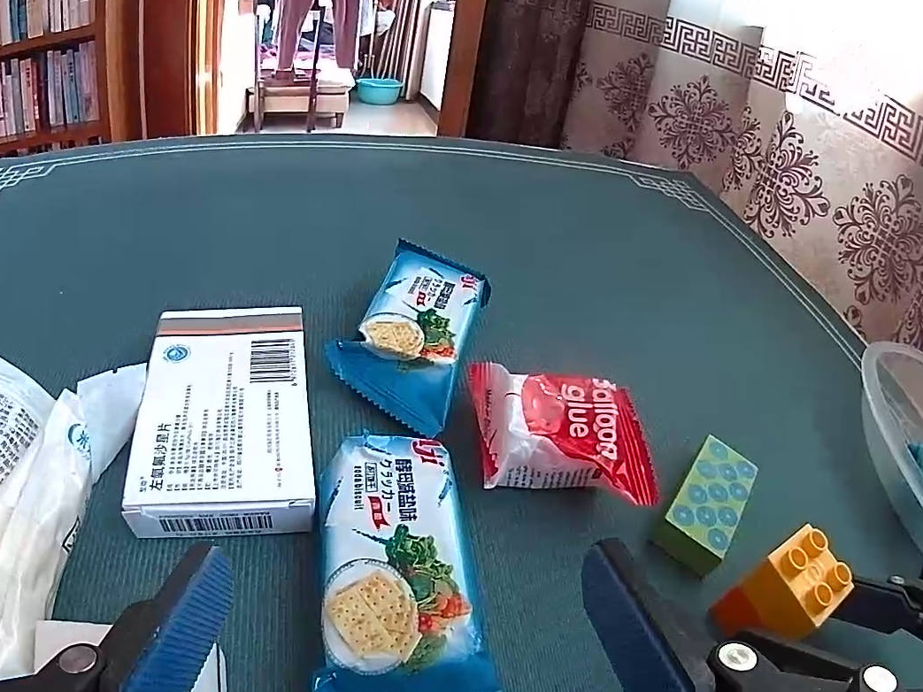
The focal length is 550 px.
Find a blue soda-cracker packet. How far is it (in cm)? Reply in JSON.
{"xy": [399, 610], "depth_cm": 14.1}
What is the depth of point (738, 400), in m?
0.260
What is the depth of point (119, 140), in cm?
108.0
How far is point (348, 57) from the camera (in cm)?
229.4
